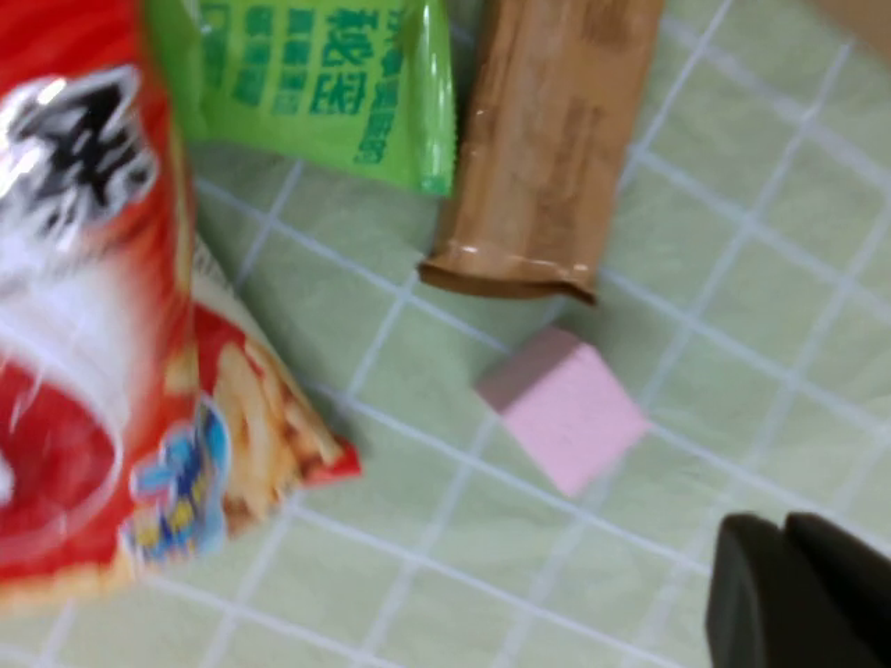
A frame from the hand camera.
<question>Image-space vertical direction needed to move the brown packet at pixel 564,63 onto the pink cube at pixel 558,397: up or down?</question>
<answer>down</answer>
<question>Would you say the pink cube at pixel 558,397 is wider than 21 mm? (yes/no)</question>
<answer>yes</answer>
